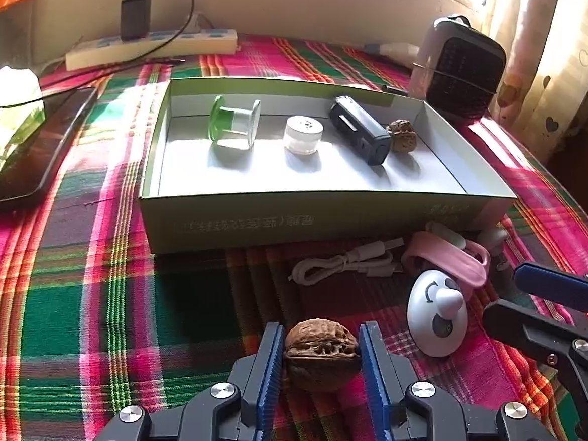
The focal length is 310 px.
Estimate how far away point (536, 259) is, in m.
0.216
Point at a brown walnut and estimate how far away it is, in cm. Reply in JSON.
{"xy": [320, 353], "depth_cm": 10.3}
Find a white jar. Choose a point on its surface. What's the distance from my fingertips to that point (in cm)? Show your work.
Where the fingertips would meet: at (319, 332), depth ≈ 13.1 cm
White jar: at (303, 134), depth ≈ 20.1 cm
Ahead = object depth - fingertip depth = 20.1 - 13.1 = 7.0 cm
Right of the fingertips ≈ -1.1 cm
Down from the fingertips ≈ -11.6 cm
Straight-line distance = √(ahead² + right² + down²) = √(7.0² + (-1.1)² + (-11.6)²) = 13.6 cm
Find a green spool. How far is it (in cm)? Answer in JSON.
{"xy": [234, 122], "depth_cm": 18.7}
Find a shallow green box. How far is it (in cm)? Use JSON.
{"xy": [321, 220], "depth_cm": 15.1}
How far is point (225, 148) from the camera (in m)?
0.199
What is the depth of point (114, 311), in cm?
11.3
